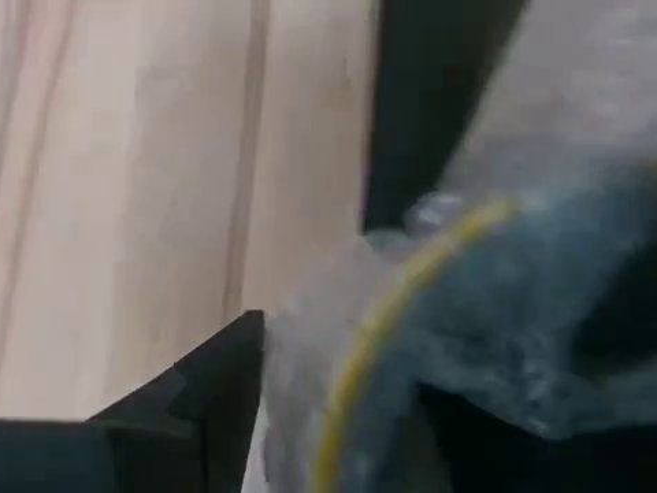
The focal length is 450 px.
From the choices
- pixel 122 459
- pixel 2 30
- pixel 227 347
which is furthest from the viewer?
pixel 2 30

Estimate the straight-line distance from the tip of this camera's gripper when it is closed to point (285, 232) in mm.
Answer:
48

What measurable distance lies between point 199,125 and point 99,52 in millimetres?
39

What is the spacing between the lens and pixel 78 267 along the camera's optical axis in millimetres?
137

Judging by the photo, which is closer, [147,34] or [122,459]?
[122,459]

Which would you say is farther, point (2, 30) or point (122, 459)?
point (2, 30)

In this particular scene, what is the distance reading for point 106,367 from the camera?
0.452 feet

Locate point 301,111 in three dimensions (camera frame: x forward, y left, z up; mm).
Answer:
(149, 9, 45)

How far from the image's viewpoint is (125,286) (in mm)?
139

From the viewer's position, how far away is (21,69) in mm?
133

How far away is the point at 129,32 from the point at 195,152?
44 mm

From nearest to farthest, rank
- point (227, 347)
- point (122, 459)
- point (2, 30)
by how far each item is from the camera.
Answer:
point (122, 459) → point (227, 347) → point (2, 30)

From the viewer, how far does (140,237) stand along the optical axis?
14.0 centimetres

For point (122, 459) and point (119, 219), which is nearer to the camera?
point (122, 459)

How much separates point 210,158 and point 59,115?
5.0cm

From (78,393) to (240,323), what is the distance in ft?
0.270

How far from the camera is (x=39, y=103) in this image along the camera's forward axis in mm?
134

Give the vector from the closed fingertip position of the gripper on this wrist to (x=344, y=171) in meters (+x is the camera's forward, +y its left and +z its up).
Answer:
(0.042, -0.005, 0.044)

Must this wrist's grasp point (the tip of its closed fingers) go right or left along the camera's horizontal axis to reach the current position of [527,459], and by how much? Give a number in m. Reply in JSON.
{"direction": "right", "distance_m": 0.026}

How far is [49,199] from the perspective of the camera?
0.135 m

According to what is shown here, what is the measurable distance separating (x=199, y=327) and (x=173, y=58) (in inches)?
3.50

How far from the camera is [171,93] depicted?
14.2cm

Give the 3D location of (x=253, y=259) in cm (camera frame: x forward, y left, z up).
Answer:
(14.7, 2.5, -0.4)

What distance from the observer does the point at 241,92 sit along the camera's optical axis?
0.478ft

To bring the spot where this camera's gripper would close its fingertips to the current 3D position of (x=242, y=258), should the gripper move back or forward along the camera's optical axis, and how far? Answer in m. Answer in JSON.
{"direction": "forward", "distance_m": 0.036}

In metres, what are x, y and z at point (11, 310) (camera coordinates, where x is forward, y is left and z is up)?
(0.133, 0.102, -0.020)
